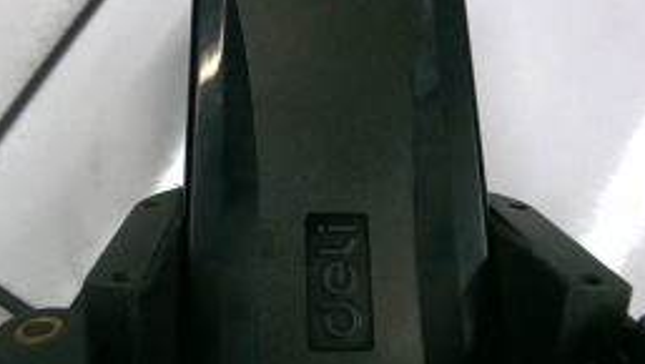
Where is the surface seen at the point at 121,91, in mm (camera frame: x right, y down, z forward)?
(-48, -22, 127)

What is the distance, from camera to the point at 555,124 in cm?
12.6

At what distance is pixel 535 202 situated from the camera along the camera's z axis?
0.398 feet

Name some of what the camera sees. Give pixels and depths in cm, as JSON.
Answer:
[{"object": "black eraser", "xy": [332, 207], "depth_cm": 7.7}]

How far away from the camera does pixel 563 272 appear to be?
66 millimetres

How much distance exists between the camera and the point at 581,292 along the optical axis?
0.209 feet

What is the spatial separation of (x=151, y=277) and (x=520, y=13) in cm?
10.9

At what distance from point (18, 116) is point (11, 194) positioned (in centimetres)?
1.9

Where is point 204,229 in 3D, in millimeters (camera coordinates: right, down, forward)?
(-17, 7, 76)

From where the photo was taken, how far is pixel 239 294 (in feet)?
0.237

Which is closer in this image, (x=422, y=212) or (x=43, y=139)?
(x=422, y=212)

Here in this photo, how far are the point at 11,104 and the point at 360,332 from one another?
10.5 cm

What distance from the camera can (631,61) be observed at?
131 millimetres

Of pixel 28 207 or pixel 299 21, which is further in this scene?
pixel 28 207

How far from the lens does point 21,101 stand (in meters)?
0.127

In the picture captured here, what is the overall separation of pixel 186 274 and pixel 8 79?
0.294ft

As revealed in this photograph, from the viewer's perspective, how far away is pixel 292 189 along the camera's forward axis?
3.04 inches

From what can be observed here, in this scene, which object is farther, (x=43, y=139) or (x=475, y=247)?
(x=43, y=139)
